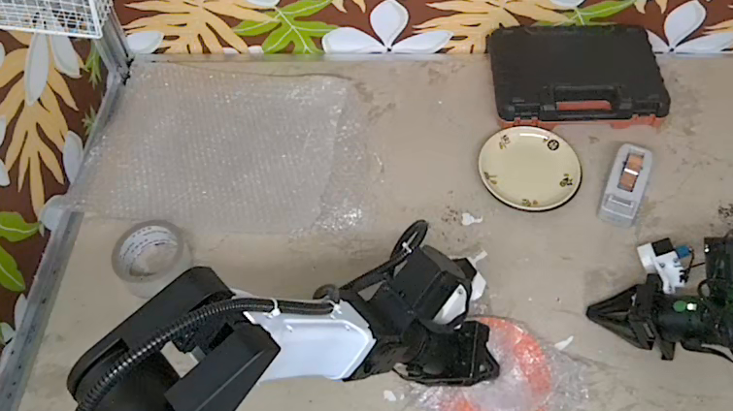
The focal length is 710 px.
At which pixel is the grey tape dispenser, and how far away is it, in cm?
(620, 202), 101.5 cm
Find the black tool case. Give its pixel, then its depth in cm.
(541, 73), 117.8 cm
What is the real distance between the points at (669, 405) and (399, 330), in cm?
37.3
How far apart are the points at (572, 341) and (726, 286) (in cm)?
21.5
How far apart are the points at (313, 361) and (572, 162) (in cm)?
58.8
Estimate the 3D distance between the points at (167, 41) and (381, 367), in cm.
78.6
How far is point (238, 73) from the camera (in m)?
1.192
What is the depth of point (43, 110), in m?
1.041
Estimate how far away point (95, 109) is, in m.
1.202
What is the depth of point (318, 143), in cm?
107.4
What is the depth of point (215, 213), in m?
1.019
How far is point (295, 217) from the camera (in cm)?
99.2
